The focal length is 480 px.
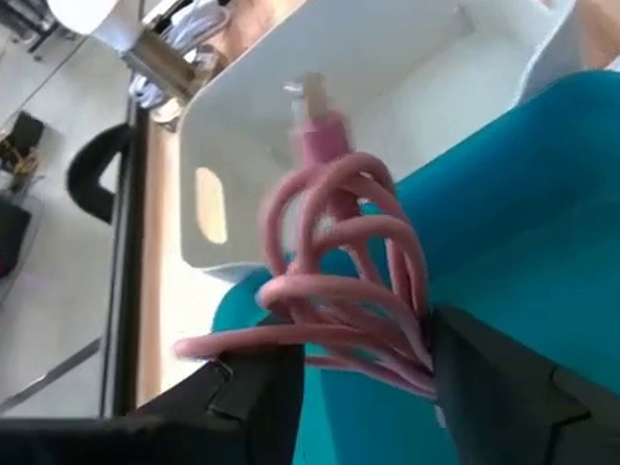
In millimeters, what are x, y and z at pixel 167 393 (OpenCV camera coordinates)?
(-20, 22, 66)

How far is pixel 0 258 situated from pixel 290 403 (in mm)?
3661

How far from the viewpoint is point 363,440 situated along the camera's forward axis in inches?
8.57

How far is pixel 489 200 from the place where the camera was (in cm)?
19.5

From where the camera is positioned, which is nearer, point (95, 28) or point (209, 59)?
point (95, 28)

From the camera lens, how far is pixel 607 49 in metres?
0.232

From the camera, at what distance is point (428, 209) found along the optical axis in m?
0.193

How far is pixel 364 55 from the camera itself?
0.292 meters

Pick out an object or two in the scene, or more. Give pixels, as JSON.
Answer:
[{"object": "coiled pink USB cable", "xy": [342, 259]}]

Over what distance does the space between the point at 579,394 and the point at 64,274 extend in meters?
2.981

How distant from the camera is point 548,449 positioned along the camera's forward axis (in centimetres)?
5.8

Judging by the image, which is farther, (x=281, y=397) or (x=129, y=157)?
(x=129, y=157)

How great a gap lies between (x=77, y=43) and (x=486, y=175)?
5405mm

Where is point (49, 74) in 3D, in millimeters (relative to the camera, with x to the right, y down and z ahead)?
(-2435, -1474, 4623)

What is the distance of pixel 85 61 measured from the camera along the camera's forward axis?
4.319 metres

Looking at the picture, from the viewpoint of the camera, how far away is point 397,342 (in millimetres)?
101

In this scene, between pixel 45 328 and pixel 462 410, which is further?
pixel 45 328
